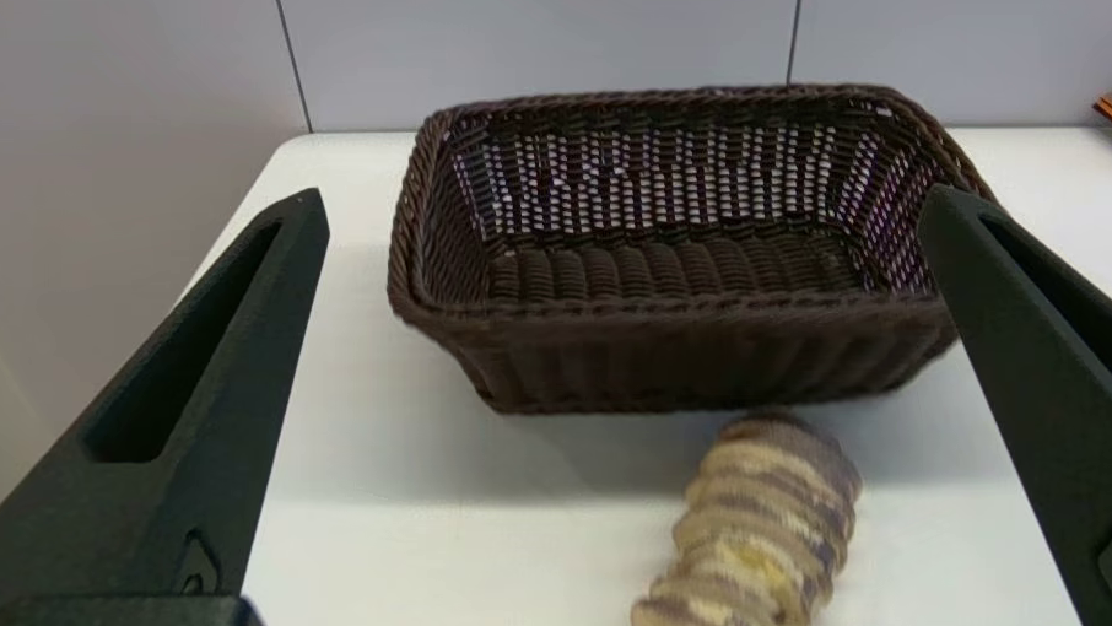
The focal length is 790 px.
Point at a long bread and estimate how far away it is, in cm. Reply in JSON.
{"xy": [754, 543], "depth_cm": 31.6}
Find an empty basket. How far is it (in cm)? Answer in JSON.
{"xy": [687, 359], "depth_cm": 37.5}
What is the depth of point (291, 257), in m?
0.103
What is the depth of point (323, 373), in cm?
46.0
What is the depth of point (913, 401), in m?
0.425
